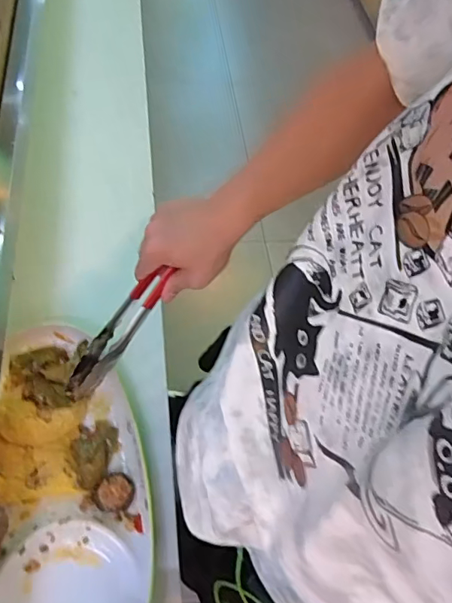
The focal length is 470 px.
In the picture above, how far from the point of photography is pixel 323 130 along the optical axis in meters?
0.410

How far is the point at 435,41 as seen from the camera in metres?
0.320

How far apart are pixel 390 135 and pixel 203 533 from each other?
1.256 feet

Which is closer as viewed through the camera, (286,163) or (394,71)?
(394,71)

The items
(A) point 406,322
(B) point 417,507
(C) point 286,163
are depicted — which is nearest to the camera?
(B) point 417,507

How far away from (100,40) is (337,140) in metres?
1.082

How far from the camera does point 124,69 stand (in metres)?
1.365

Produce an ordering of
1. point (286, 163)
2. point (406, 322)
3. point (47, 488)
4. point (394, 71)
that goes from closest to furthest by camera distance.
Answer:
1. point (406, 322)
2. point (394, 71)
3. point (286, 163)
4. point (47, 488)

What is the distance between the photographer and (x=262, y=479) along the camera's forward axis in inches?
14.19

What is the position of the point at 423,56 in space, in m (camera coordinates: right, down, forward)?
(0.139, -0.175, 0.332)

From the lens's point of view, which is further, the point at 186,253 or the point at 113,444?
the point at 113,444

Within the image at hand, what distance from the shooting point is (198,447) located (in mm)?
459

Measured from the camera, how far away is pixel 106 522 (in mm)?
529

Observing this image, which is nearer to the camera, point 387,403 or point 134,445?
point 387,403

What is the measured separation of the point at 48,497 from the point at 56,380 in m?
0.122

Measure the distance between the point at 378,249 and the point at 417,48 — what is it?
17.2cm

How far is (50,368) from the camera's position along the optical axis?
1.832 feet

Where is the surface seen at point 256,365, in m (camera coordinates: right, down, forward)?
(0.019, 0.044, 0.356)

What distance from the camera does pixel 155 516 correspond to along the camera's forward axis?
553 millimetres

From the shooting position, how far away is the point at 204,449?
0.449m

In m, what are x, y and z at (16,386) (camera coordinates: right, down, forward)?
(-0.256, 0.101, 0.559)

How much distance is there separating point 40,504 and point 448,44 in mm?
563

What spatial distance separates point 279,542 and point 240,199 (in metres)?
0.272
